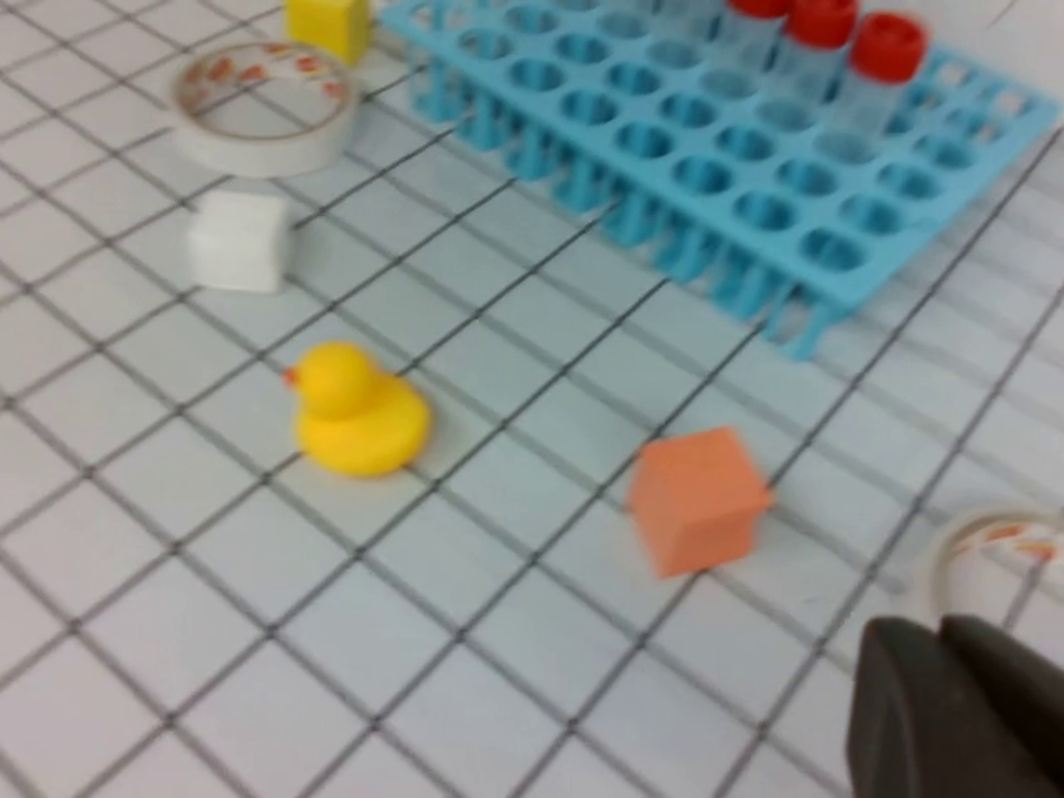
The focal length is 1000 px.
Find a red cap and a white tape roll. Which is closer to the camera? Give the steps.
Red cap: at (891, 40), depth ~ 42.8 cm
White tape roll: at (220, 75), depth ~ 52.7 cm
Compare the depths: 42.8 < 52.7
Closer: red cap
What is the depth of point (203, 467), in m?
0.373
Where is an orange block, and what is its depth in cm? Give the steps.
Position in the image: (700, 494)
Edge pixels: (678, 437), (722, 563)
Size in the image = sqrt((722 - 678)**2 + (563 - 437)**2) = 133 px
Actual size ~ 4.9 cm
Distance from the camera = focal length * actual size / size in the image = 1000 * 4.9 / 133 = 36.8 cm
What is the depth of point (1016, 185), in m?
0.534
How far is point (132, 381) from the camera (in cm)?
39.6
